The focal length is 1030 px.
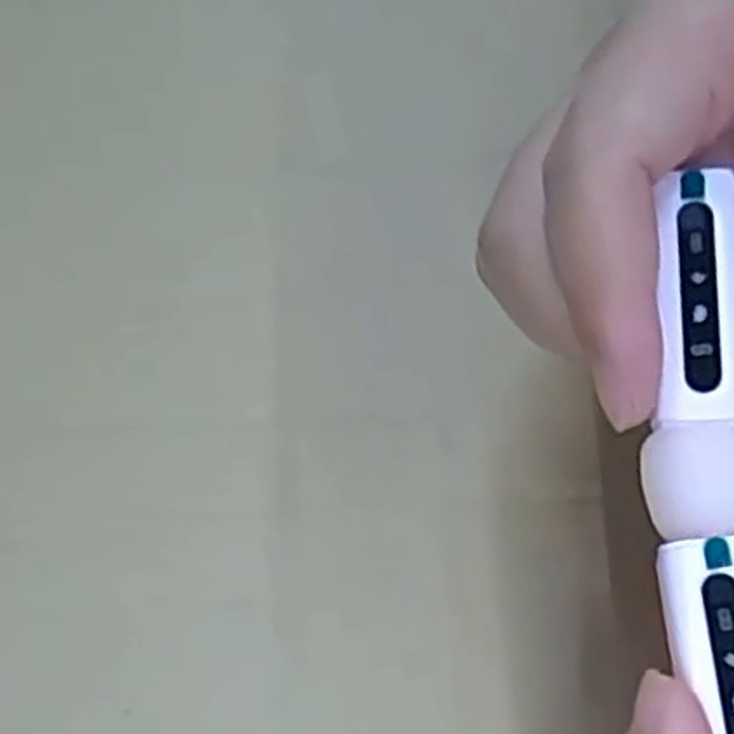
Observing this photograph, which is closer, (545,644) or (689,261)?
(689,261)

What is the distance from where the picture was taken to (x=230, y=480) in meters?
0.28

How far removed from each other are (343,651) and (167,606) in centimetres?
4.8

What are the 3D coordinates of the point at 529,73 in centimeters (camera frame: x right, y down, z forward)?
(4.8, -8.5, 31.6)

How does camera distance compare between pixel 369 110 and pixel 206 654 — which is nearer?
pixel 206 654

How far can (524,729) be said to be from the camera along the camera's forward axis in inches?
10.12

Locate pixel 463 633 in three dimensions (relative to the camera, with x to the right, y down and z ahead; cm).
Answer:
(2.5, 7.0, 26.6)

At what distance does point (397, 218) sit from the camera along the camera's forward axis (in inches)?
12.07

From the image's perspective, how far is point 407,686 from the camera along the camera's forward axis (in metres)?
0.26

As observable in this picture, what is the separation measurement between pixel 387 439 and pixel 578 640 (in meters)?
0.07

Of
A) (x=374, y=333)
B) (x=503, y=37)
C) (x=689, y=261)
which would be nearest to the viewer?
(x=689, y=261)

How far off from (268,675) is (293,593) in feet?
0.07

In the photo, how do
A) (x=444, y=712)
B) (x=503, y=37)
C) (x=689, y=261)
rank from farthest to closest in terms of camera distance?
(x=503, y=37) → (x=444, y=712) → (x=689, y=261)

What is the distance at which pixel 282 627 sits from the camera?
0.876ft

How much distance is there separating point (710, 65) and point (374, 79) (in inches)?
6.25

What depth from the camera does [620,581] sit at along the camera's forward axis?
27.2cm

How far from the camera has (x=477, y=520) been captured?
0.895 feet

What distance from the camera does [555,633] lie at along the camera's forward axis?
26.6 centimetres

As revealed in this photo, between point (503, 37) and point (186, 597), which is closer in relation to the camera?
point (186, 597)

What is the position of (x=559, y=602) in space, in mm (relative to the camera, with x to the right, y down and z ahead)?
(51, 62, 268)

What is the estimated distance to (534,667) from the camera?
0.26 metres

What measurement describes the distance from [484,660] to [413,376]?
0.258 ft

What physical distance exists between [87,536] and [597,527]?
0.450 feet
